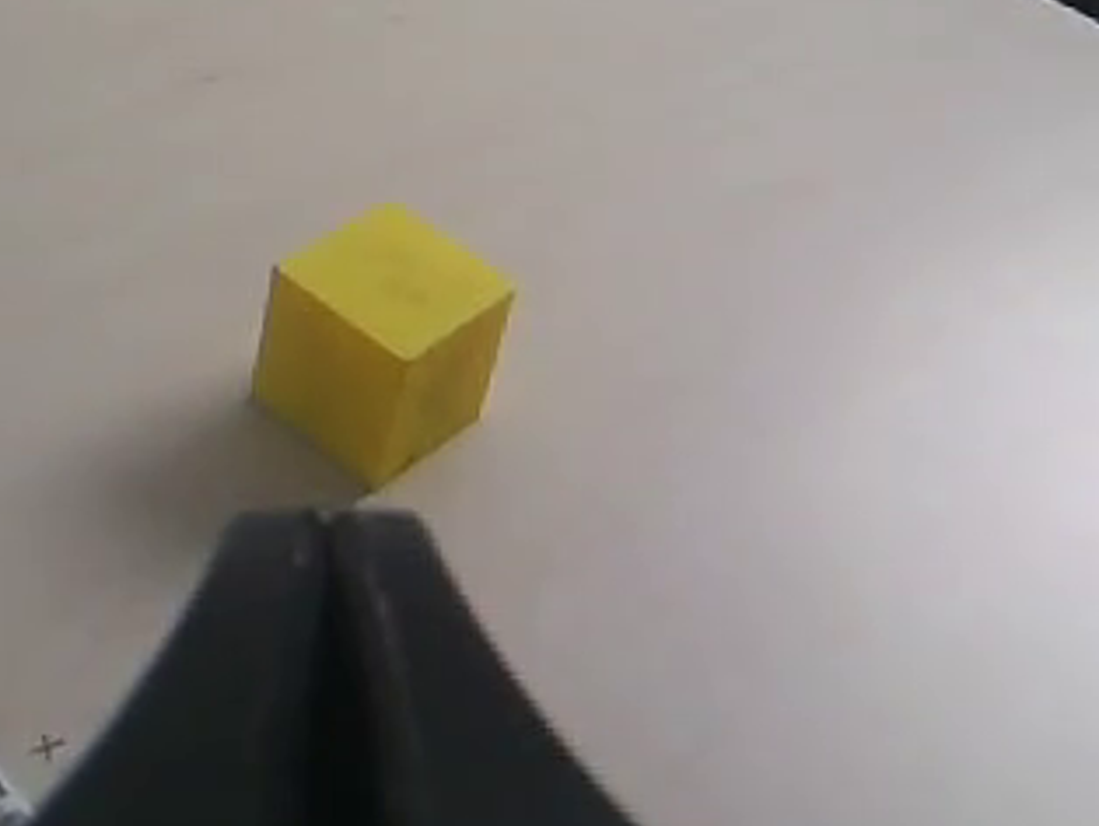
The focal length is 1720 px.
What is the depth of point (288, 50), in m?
0.764
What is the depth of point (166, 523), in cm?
53.3
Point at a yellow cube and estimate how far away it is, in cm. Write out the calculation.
Pixel: (379, 344)
Edges: (306, 435), (452, 243)
Size in pixels = √((452 - 306)² + (435 - 243)²) = 241 px
Actual size ≈ 8.0 cm
Depth = focal length × actual size / size in pixels = 1720 × 8.0 / 241 = 57.1 cm
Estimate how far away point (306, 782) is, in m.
0.089
